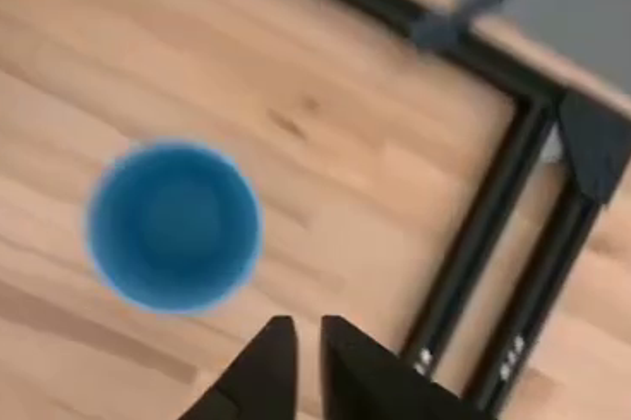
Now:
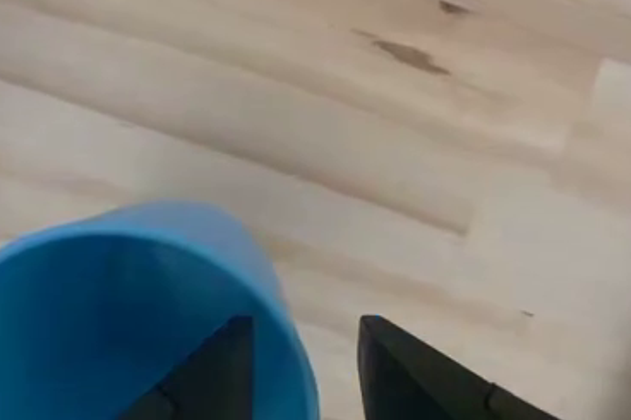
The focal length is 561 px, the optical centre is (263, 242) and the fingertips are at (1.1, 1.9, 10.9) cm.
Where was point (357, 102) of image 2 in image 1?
[254, 144]
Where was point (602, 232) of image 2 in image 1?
[384, 236]
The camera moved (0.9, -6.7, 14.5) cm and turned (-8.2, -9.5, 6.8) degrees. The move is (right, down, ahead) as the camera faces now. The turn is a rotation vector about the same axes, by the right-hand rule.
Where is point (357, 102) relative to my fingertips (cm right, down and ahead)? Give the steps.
Match in image 1: (254, 144)
Lens distortion: small
With the camera's turn undone = (254, 144) rotated by (8.2, 9.5, -6.8) degrees = (332, 53)
Parallax in y = 53 - 102 = -49 px
Pixels from centre = 53 - 242 = -189 px
Depth = (focal length * move down - pixels from centre * move ahead) / parallax = (561 * (-6.7) - (-189) * 14.5) / (-49) = (-3758.7 - (-2740.5)) / (-49) = -1018.2 / (-49) = 20.8 cm
Right of the camera = (x - centre x) * depth / focal length = (357 - 263) * 20.8 / 561 = 3.5 cm
Down from the camera = (y - centre y) * depth / focal length = (102 - 242) * 20.8 / 561 = -5.2 cm
Offset = (right, down, depth) - fingertips = (3.5, -5.2, 20.8) - (1.1, 1.9, 10.9) = (2.4, -7.1, 9.9) cm
Between the fingers? no
